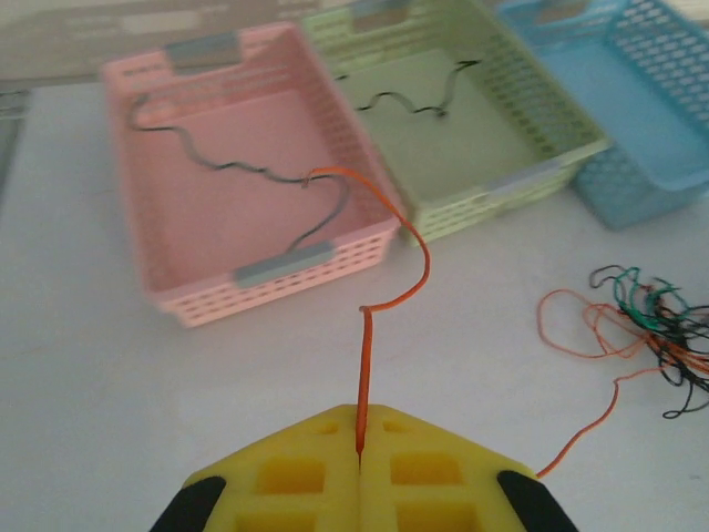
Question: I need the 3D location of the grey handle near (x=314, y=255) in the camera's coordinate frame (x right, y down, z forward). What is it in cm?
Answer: (-3.1, -0.7, 33.0)

